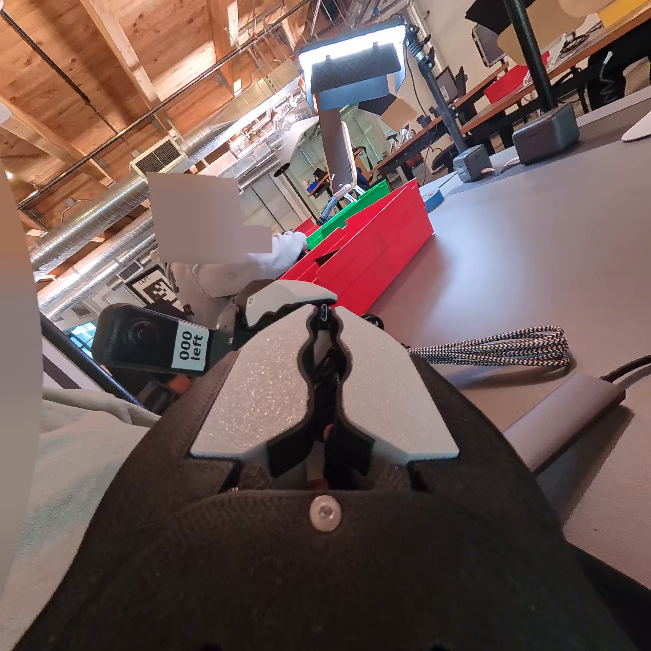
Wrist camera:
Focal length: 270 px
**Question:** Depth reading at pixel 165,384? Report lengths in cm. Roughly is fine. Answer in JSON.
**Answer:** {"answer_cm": 264}

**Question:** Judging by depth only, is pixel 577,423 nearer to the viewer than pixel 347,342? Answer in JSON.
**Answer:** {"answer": false}

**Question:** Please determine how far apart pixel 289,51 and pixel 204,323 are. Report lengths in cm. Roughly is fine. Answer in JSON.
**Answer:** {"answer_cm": 576}

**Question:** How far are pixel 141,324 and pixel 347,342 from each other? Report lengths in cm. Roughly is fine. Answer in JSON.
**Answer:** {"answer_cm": 17}

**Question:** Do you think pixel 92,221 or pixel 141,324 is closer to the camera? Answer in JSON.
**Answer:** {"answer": "pixel 141,324"}

